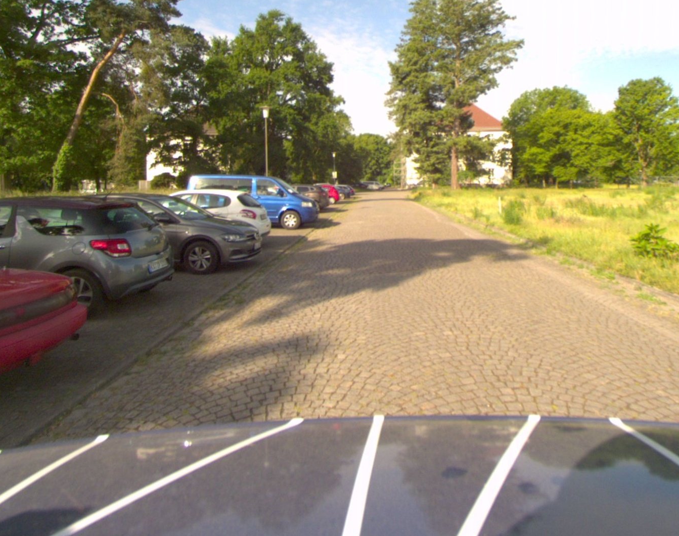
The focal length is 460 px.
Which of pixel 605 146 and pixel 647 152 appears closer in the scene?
pixel 647 152

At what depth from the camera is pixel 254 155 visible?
54504mm

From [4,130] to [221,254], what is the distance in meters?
40.4

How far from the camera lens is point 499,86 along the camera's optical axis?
49.4 m

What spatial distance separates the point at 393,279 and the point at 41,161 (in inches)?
1634

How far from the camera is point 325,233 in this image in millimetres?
16070

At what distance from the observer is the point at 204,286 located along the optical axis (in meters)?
8.43

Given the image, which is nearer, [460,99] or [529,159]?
[460,99]

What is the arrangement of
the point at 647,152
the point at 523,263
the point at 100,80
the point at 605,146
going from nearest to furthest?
the point at 523,263, the point at 100,80, the point at 647,152, the point at 605,146

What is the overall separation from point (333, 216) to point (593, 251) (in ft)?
51.2

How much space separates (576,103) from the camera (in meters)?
69.8

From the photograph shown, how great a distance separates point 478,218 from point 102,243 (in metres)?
14.6

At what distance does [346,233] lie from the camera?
50.8 feet

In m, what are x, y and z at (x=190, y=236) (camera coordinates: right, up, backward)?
(-2.61, 0.61, -8.50)

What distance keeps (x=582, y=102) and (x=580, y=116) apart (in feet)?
55.0

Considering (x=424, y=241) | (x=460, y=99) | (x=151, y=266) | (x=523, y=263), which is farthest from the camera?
(x=460, y=99)

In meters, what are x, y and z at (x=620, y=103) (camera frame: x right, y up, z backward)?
(27.37, 15.66, -40.34)

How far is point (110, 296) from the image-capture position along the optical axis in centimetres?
579

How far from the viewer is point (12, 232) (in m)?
5.81

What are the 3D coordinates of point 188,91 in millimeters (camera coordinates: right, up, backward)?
(-18071, 21242, -54516)

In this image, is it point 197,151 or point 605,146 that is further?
point 197,151

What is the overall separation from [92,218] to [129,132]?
126 feet

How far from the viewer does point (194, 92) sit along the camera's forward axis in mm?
56574
